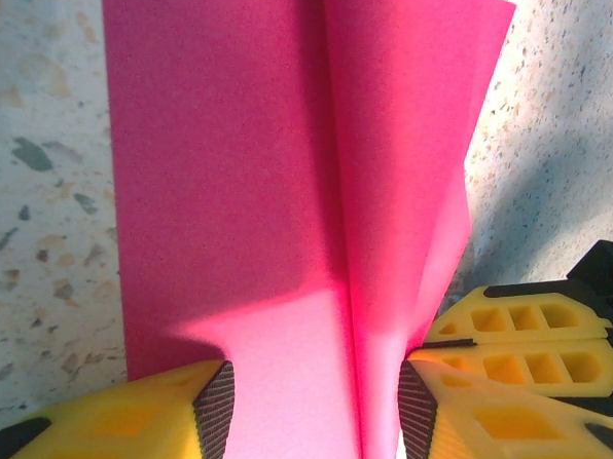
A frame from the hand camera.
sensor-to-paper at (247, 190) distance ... 7.6 centimetres
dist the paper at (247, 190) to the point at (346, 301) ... 4.8 centimetres
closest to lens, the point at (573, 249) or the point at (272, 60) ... the point at (272, 60)
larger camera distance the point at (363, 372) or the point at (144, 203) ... the point at (363, 372)
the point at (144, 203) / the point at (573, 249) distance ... 29.0 centimetres
